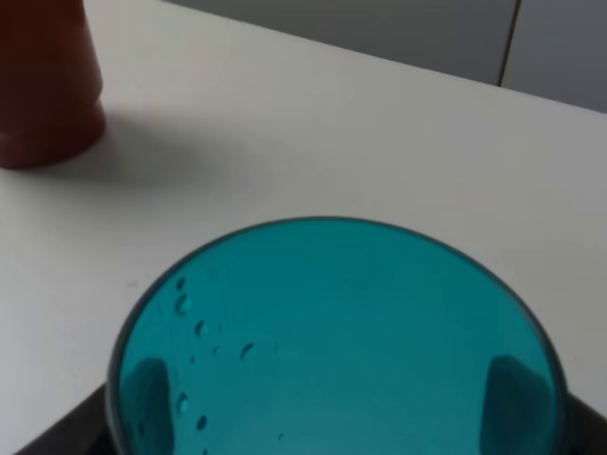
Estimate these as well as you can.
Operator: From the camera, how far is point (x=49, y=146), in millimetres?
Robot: 295
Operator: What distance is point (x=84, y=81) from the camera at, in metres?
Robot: 0.292
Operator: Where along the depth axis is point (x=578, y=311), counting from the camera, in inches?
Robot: 8.9
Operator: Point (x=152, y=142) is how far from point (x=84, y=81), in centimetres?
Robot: 4.5
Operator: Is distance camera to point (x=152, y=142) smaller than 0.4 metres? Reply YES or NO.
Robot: YES
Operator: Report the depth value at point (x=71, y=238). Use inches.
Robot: 10.2
